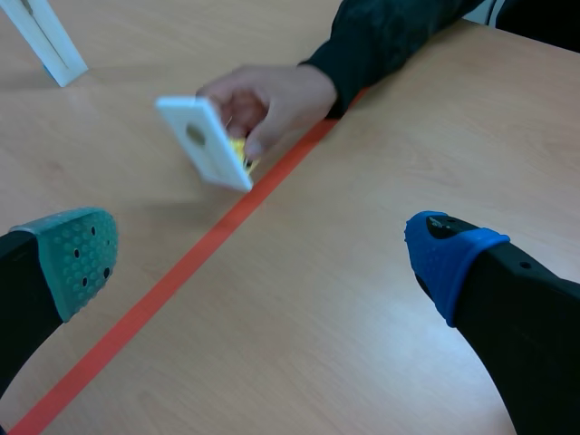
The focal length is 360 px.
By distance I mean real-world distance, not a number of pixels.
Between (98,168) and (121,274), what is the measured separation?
0.143m

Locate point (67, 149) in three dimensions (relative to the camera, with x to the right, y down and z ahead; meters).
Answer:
(-0.271, -0.078, 0.416)

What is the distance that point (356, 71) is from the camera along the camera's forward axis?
36.5 centimetres

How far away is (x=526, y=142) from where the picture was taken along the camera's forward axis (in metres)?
0.396

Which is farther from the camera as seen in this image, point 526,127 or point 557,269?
point 526,127

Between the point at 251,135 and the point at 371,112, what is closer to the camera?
the point at 251,135

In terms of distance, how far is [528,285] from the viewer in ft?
0.226

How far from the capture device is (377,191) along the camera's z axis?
1.208 feet

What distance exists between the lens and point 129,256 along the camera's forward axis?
13.33 inches

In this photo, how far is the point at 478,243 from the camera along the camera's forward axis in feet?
0.276

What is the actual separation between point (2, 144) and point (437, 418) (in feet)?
1.787

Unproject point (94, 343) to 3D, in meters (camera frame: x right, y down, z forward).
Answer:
(-0.170, 0.108, 0.296)

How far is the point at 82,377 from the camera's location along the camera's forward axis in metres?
0.282

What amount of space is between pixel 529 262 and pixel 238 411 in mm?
253

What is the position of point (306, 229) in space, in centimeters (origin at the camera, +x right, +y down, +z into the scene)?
(1.1, 1.4, 34.7)

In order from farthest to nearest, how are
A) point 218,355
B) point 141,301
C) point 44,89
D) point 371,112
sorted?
1. point 44,89
2. point 371,112
3. point 141,301
4. point 218,355

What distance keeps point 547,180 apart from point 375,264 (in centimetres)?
21.3

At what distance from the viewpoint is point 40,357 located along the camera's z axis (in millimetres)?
291

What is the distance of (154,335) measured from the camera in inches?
11.73

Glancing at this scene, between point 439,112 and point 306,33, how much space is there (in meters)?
0.233

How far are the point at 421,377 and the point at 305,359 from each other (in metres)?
0.092

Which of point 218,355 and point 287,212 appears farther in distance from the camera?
point 287,212

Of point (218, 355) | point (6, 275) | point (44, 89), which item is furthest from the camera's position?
point (44, 89)
